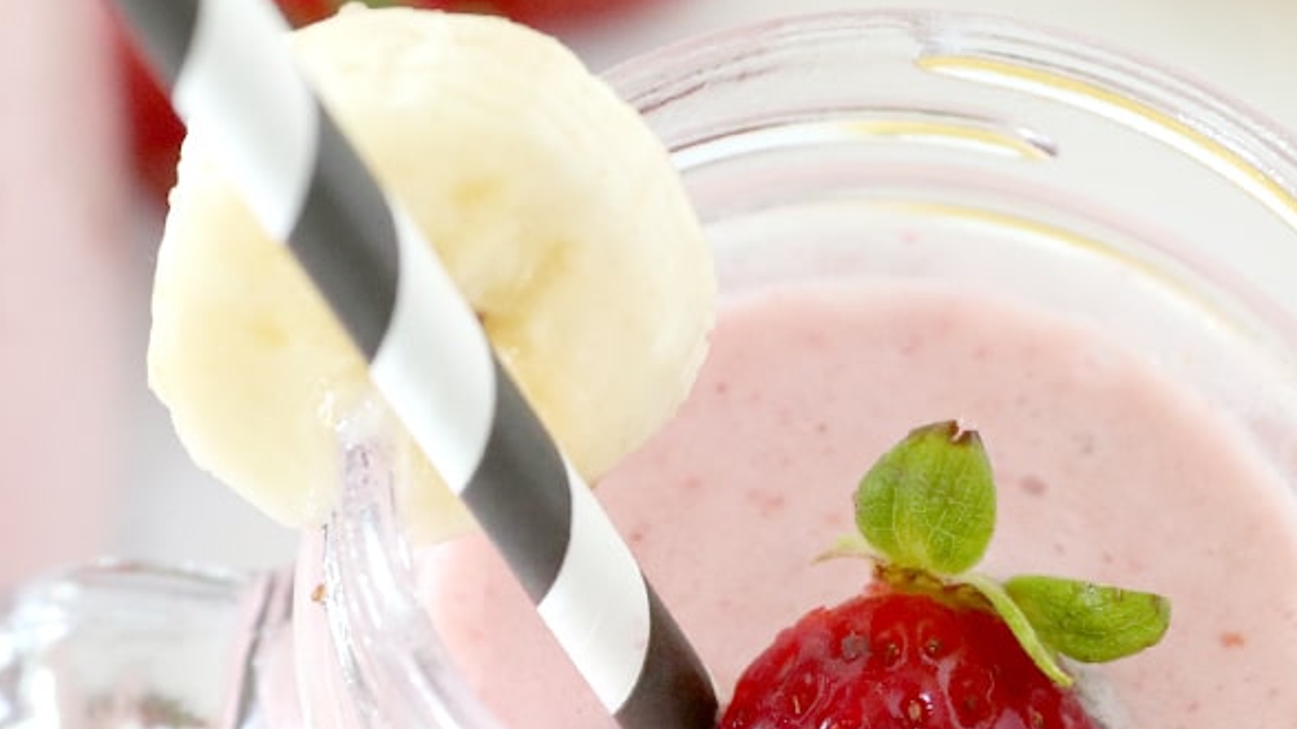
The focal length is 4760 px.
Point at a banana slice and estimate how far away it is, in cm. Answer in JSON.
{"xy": [493, 224], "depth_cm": 27.4}
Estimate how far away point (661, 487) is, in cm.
31.2
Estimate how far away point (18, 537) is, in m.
0.39
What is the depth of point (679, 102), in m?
0.31
